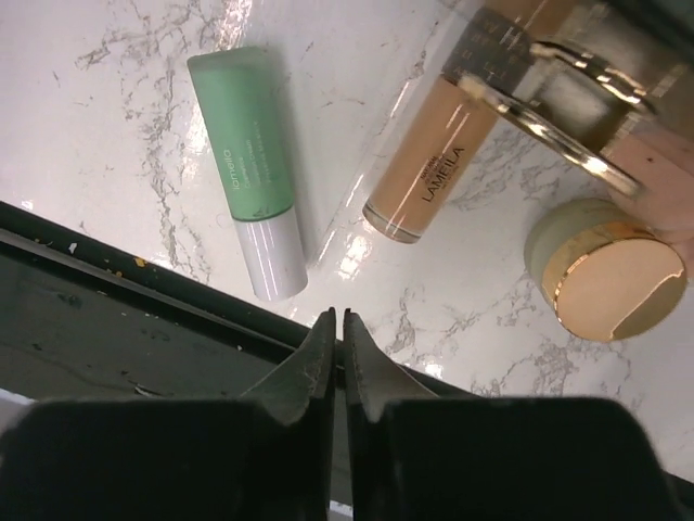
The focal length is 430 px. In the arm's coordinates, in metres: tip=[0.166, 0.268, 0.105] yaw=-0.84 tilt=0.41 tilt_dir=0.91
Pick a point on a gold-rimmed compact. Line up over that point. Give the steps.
Gold-rimmed compact: pixel (607, 271)
Going straight down, the gripper lands at: (353, 226)
Offset right in the image ~ 0.113 m
Offset up in the image ~ 0.000 m
Image right, in the arm's axes = (cos(yaw), sin(yaw)) = (cos(-0.84), sin(-0.84)) = (0.667, -0.745)
Image up, in the arm's axes = (-sin(yaw), cos(yaw)) = (0.745, 0.667)
Move = offset right * image right + offset up * image up = 0.113 * (0.667, -0.745) + 0.000 * (0.745, 0.667) = (0.075, -0.084) m
Target = tip + move = (0.166, 0.268) + (0.075, -0.084) = (0.241, 0.184) m
Length of the move = sqrt(0.075**2 + (-0.084)**2) = 0.113 m
Lined up before the move (within 0.02 m)? 0.113 >= 0.02, so no
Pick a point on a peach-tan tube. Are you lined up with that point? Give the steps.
Peach-tan tube: pixel (423, 174)
Going straight down, the gripper lands at: (353, 226)
Offset right in the image ~ 0.032 m
Offset up in the image ~ 0.037 m
Image right, in the arm's axes = (cos(yaw), sin(yaw)) = (cos(-0.84), sin(-0.84)) = (0.667, -0.745)
Image up, in the arm's axes = (-sin(yaw), cos(yaw)) = (0.745, 0.667)
Move = offset right * image right + offset up * image up = 0.032 * (0.667, -0.745) + 0.037 * (0.745, 0.667) = (0.049, 0.001) m
Target = tip + move = (0.166, 0.268) + (0.049, 0.001) = (0.215, 0.269) m
Length of the move = sqrt(0.049**2 + 0.001**2) = 0.049 m
Lined up (within 0.02 m)? 0.049 >= 0.02, so no
